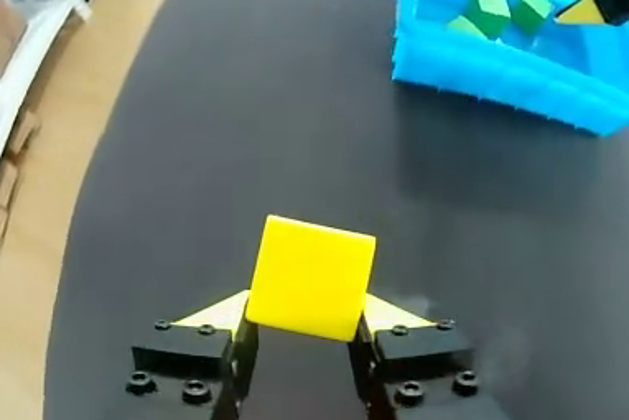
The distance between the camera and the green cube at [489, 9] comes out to 22.9 cm.
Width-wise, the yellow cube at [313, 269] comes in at 2.9 cm.
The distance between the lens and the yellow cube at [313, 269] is 8.8 cm.
